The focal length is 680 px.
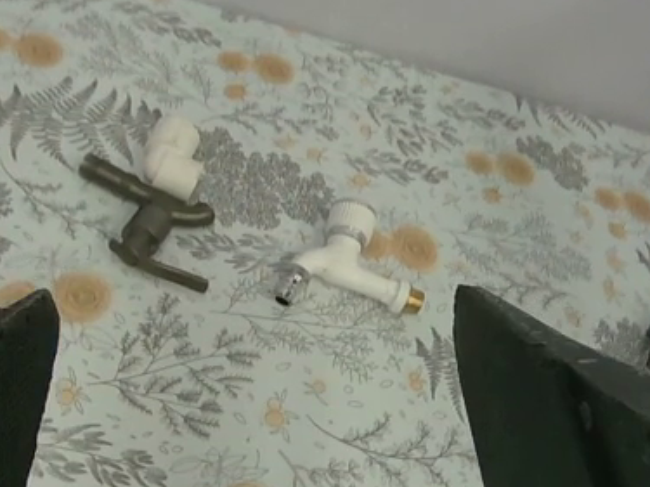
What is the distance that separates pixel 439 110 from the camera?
2.296 ft

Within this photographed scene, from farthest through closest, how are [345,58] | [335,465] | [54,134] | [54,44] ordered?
[345,58] → [54,44] → [54,134] → [335,465]

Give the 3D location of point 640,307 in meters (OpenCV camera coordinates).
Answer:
(0.287, 0.058, 0.648)

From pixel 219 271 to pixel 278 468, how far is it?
149mm

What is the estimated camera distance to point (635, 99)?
2.565 ft

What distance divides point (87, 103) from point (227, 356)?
244 millimetres

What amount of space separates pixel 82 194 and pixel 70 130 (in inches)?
2.50

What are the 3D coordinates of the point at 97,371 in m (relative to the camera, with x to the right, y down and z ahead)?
(-0.149, 0.084, 0.435)

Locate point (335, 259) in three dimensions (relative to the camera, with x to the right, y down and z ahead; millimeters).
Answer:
(7, 12, 530)

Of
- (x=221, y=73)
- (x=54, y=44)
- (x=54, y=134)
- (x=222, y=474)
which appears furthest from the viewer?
(x=221, y=73)

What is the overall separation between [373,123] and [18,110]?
1.052ft

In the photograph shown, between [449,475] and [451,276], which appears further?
[451,276]

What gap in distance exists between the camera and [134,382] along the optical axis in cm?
44.1

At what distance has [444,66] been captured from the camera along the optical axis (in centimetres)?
73.9

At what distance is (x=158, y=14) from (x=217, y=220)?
23.7 cm

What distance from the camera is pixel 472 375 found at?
0.466ft

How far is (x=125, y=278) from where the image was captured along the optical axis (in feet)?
1.564

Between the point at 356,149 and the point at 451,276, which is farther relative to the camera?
the point at 356,149

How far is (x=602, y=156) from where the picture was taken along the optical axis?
0.754 metres

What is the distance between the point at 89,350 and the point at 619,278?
1.593 feet

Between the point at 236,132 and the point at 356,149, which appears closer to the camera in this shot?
the point at 236,132

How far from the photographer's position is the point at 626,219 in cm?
71.1

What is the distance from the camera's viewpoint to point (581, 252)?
661mm
